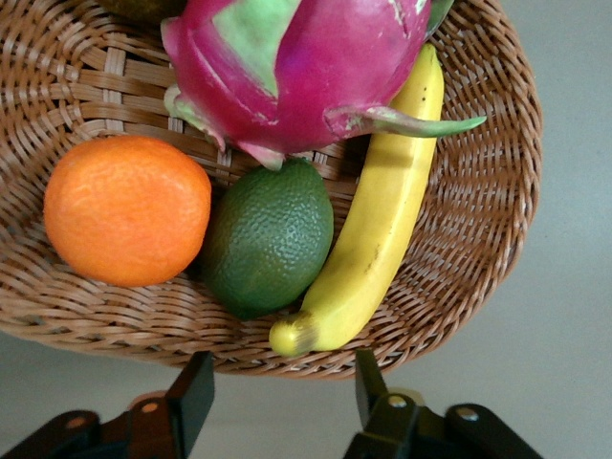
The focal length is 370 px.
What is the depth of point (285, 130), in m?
0.153
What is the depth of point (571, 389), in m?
0.372
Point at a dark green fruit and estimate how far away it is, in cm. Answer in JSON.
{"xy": [269, 238], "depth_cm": 17.1}
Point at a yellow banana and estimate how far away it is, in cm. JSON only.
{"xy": [383, 230], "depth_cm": 20.9}
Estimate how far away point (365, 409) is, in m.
0.129
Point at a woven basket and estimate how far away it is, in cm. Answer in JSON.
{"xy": [86, 87], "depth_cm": 19.3}
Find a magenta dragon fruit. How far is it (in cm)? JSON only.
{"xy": [297, 66], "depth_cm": 13.4}
